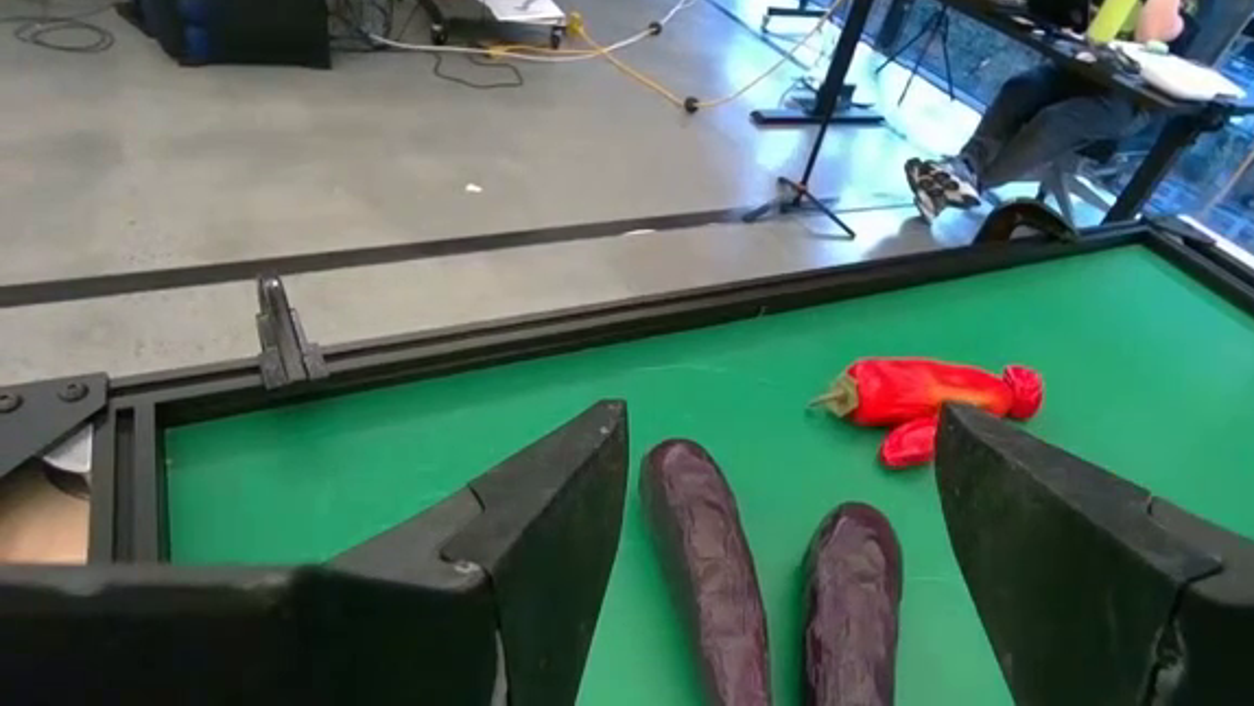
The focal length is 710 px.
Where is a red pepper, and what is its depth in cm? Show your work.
Location: (888, 392)
Edges: (829, 392), (1040, 392)
Span in the image = 1040 - 829 = 211 px
Physical span ≈ 12.7 cm
Depth = focal length · physical span / span in the image = 710 · 12.7 / 211 = 42.7 cm
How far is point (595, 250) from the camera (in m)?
1.823
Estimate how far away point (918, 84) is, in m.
3.430
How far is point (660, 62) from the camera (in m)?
2.921
